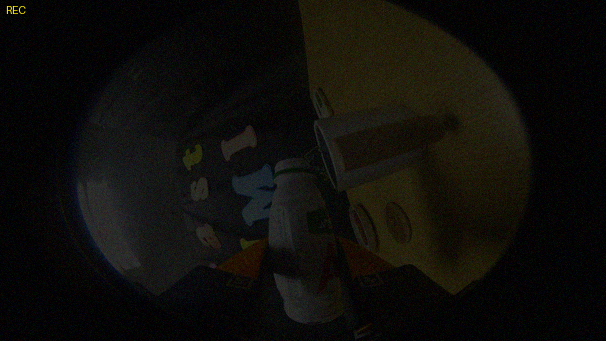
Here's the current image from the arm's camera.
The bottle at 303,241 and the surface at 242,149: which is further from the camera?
The surface at 242,149.
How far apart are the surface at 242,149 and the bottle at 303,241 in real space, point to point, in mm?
894 mm.
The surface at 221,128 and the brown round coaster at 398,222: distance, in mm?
1109 mm.
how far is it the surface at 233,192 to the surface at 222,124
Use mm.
524 mm.
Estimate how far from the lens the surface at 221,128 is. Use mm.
895 mm.
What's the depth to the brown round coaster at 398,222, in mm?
212 mm.
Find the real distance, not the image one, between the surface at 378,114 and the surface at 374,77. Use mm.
87 mm.
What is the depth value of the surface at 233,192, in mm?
853 mm.
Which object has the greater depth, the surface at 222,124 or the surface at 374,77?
The surface at 222,124.
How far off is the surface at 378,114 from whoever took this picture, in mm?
107 mm.
